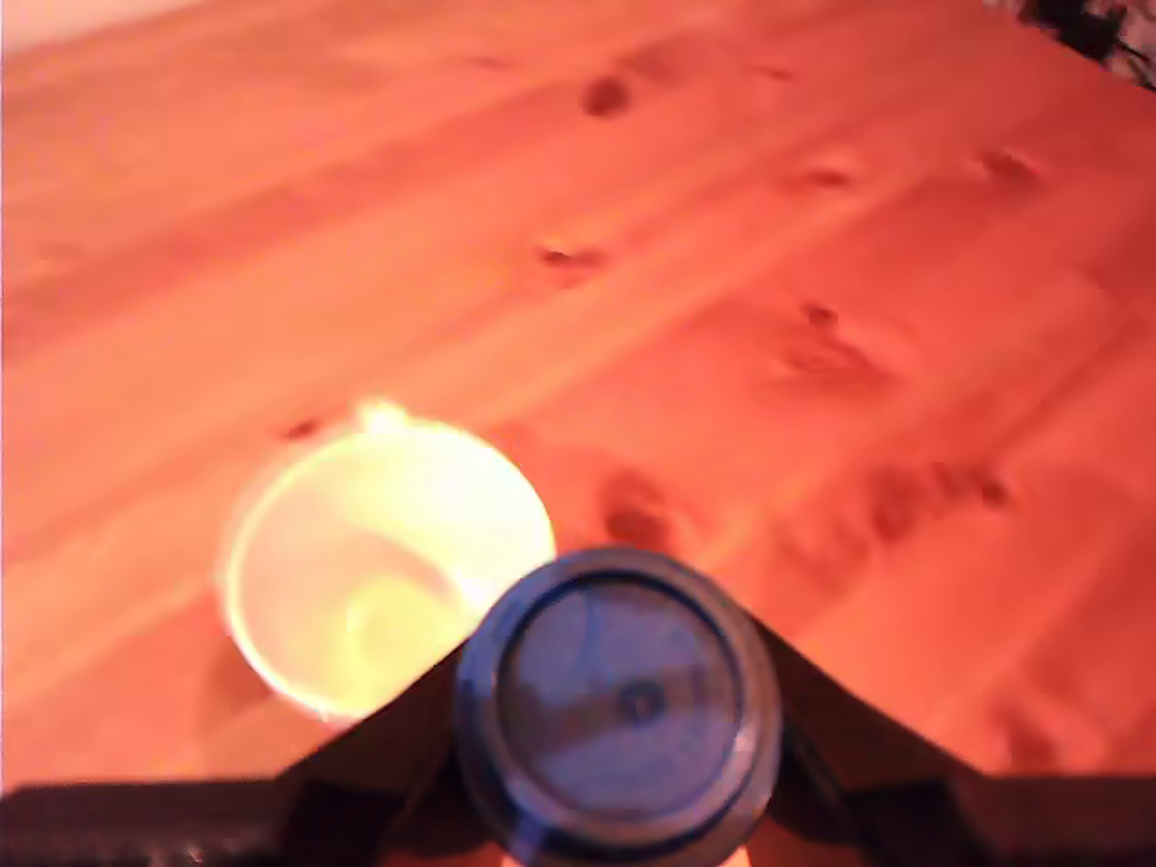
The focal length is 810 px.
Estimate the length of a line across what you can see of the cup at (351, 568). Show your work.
Real span ≈ 8.3 cm
Edge pixels: (247, 657), (493, 448)
Span in the image = sqrt((493 - 247)^2 + (657 - 448)^2) = 323 px
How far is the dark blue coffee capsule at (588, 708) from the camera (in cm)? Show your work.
Real span ≈ 3.4 cm
Edge pixels: (456, 708), (779, 708)
Span in the image = 779 - 456 = 323 px
Depth = focal length * real span / span in the image = 810 * 3.4 / 323 = 8.5 cm
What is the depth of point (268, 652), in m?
0.201
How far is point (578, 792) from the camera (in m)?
0.082
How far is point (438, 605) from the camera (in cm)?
27.5
